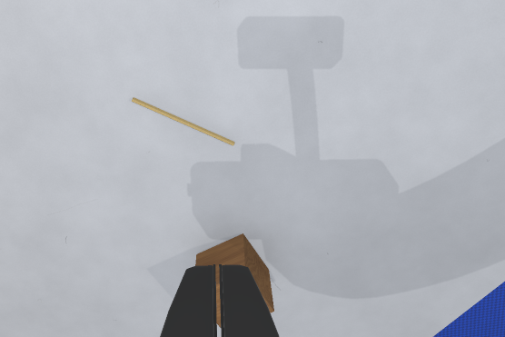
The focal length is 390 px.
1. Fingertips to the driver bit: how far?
about 162 mm
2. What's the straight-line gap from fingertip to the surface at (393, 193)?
about 221 mm
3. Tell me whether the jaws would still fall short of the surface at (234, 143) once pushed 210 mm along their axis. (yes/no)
no
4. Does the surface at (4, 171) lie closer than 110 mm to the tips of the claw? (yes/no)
no
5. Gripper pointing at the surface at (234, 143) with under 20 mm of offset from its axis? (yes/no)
no
